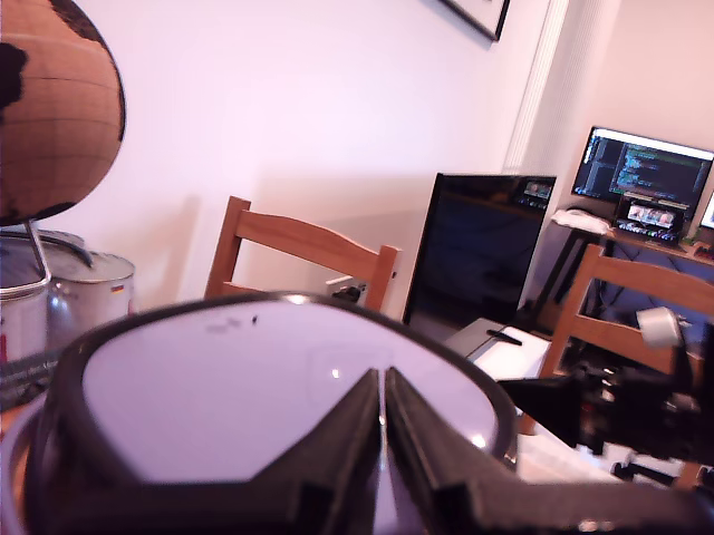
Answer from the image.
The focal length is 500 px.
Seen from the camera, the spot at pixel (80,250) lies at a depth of 0.60 m.
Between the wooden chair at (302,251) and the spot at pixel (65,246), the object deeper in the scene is the wooden chair at (302,251).
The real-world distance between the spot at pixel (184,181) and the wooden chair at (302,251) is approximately 0.23 m.
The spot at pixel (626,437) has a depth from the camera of 0.41 m.
